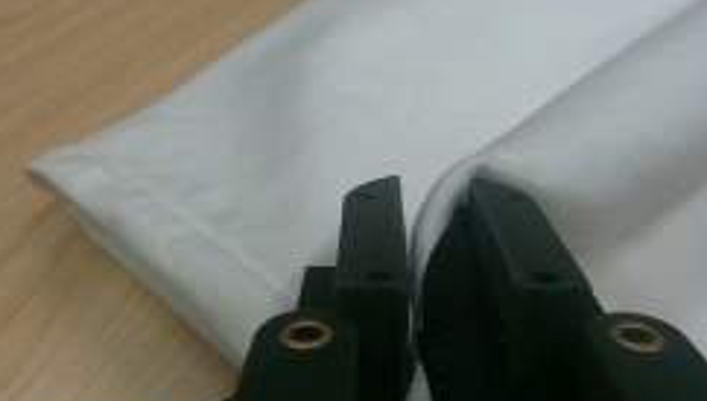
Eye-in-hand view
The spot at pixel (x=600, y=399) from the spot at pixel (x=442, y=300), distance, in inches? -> 1.3 in.
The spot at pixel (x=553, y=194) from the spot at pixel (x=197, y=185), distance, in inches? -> 3.9 in.
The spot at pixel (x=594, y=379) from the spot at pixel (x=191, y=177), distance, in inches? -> 5.4 in.
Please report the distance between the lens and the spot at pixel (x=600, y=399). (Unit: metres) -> 0.061 m.
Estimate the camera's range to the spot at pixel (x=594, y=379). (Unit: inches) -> 2.5 in.
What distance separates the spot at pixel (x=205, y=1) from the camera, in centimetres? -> 25.9 cm.
